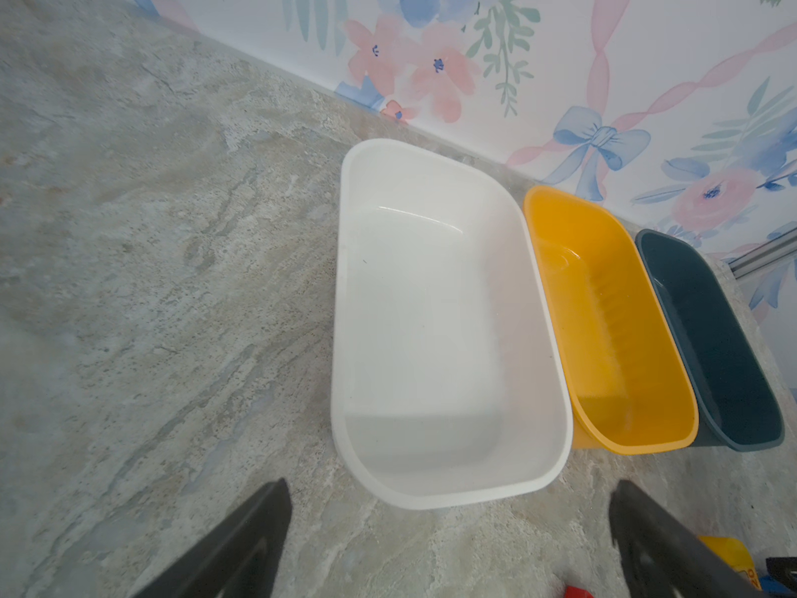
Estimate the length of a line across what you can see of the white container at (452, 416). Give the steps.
True size ≈ 24.3 cm
Edges: (451, 160), (451, 505)
Size in the image = 505 − 160 = 345 px
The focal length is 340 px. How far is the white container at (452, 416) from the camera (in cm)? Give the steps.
Depth = focal length × true size / size in the image = 340 × 24.3 / 345 = 23.9 cm
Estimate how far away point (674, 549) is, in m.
0.07
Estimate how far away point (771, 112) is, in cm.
44.2
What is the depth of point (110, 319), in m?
0.19
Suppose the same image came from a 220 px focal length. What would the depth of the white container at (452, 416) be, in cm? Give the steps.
Depth = focal length × true size / size in the image = 220 × 24.3 / 345 = 15.5 cm
